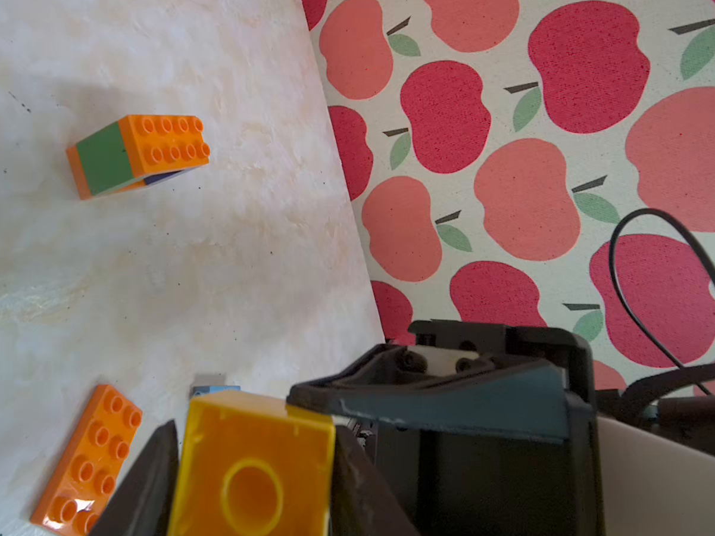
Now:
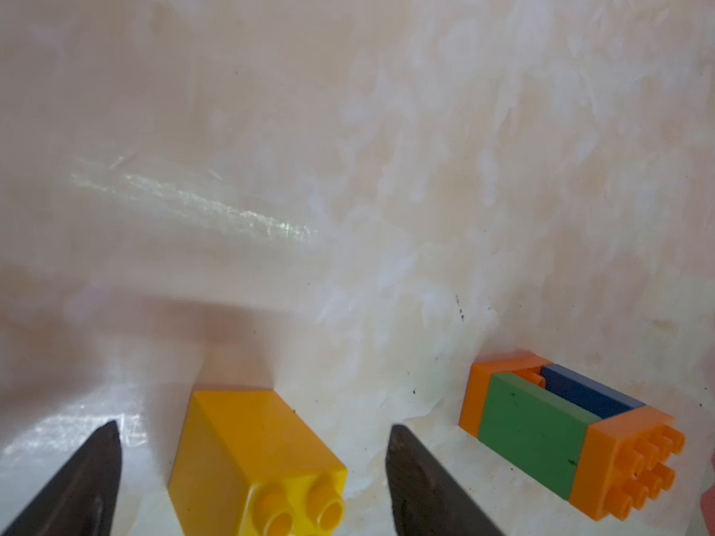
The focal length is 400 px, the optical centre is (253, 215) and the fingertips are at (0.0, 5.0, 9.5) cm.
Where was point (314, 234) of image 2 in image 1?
out of view
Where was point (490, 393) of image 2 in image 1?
[81, 158]
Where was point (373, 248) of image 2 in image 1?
out of view
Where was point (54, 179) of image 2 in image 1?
out of view
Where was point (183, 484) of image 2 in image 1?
out of view
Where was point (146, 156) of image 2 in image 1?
out of view
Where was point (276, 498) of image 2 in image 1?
out of view
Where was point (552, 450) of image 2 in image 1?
[114, 155]
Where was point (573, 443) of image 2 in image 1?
[118, 139]
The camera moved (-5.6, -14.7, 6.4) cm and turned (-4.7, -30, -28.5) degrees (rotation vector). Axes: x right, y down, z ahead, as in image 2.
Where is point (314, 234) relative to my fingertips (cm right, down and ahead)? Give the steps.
In image 1: out of view, so can't triangulate
Depth ≈ 13.7 cm
Right of the camera = (x - centre x) · depth / focal length = (314 - 253) · 13.7 / 400 = 2.1 cm
Down from the camera = (y - centre y) · depth / focal length = (234 - 215) · 13.7 / 400 = 0.7 cm
Offset = (right, down, depth) - fingertips = (2.1, 0.7, 13.7) - (0.0, 5.0, 9.5) = (2.1, -4.3, 4.2) cm
Would the fingertips close on that exact spot? no
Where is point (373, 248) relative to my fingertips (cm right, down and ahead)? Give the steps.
In image 1: out of view, so can't triangulate
Depth ≈ 15.2 cm
Right of the camera = (x - centre x) · depth / focal length = (373 - 253) · 15.2 / 400 = 4.6 cm
Down from the camera = (y - centre y) · depth / focal length = (248 - 215) · 15.2 / 400 = 1.3 cm
Offset = (right, down, depth) - fingertips = (4.6, 1.3, 15.2) - (0.0, 5.0, 9.5) = (4.6, -3.7, 5.7) cm
Would the fingertips close on that exact spot? no
